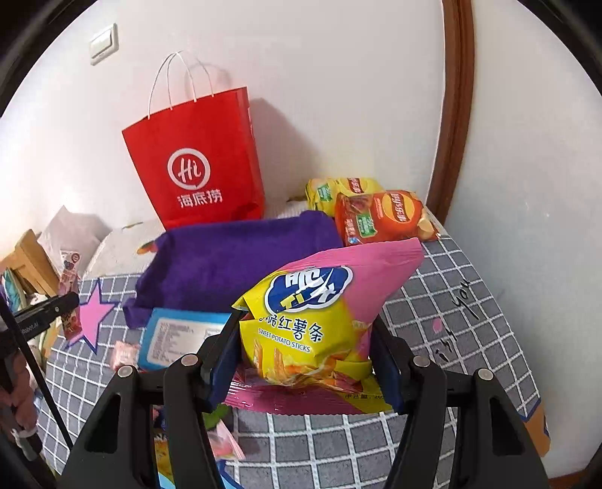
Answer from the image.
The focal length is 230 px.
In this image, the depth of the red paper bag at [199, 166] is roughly 13.8in.
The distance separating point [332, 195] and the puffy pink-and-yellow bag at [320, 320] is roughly 15.7in.
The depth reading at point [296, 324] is 3.4in.
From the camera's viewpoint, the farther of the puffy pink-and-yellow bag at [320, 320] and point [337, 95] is point [337, 95].
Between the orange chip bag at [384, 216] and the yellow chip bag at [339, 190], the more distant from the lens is the yellow chip bag.
